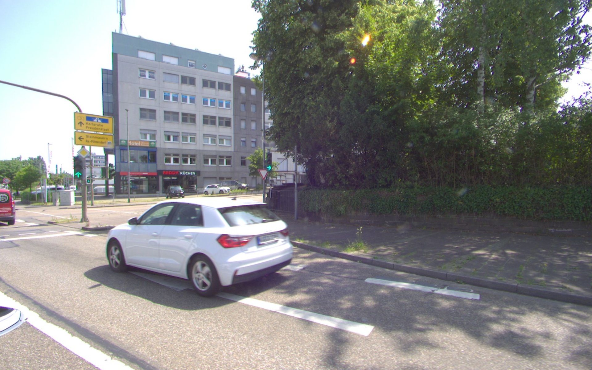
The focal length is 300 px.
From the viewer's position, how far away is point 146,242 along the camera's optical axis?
206 inches

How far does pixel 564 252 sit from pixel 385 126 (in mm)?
5677

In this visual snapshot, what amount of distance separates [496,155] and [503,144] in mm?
1532

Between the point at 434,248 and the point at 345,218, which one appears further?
the point at 345,218

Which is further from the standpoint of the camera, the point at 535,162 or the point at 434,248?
the point at 535,162

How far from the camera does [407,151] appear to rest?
35.8ft

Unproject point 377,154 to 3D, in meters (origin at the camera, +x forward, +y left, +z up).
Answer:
(12.88, -3.45, 1.47)

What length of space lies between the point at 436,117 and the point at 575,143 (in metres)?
3.93

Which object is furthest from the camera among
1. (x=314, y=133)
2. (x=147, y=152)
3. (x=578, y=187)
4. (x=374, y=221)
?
(x=147, y=152)

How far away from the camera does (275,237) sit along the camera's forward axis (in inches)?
192

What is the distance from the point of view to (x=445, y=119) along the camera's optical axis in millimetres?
10738

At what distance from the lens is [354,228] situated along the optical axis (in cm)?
1104

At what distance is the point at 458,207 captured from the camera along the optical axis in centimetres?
980

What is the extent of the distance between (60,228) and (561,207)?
1833 centimetres

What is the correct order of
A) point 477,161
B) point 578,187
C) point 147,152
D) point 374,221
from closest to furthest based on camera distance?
point 578,187 < point 477,161 < point 374,221 < point 147,152

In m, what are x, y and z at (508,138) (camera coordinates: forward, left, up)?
(9.23, -6.48, 1.54)

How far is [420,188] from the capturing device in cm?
1067

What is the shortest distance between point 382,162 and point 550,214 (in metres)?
5.25

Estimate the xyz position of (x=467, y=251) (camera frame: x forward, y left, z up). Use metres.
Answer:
(6.93, -3.92, -1.34)

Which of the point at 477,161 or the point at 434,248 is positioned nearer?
the point at 434,248

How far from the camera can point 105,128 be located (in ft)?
54.4

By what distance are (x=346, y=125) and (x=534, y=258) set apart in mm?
6533

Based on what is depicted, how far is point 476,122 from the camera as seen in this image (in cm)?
990
